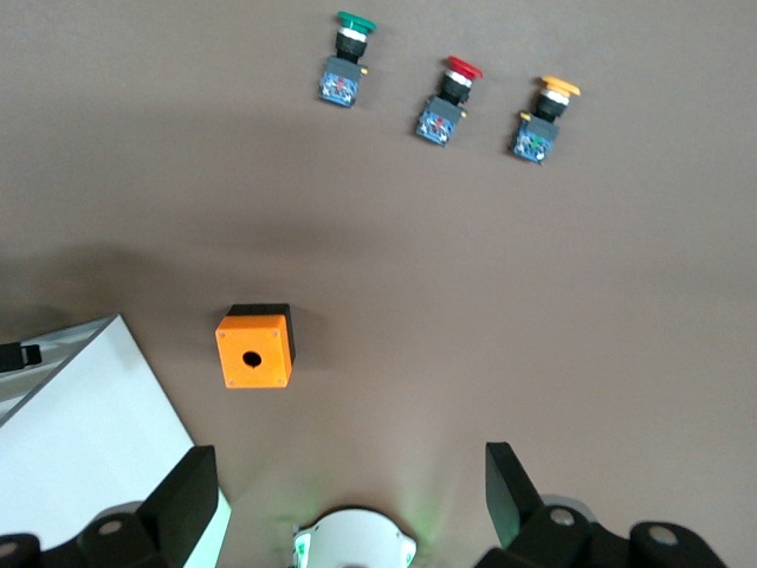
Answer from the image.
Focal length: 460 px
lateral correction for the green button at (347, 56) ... left
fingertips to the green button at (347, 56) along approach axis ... 29.2cm
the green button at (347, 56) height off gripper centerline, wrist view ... up 24.2cm
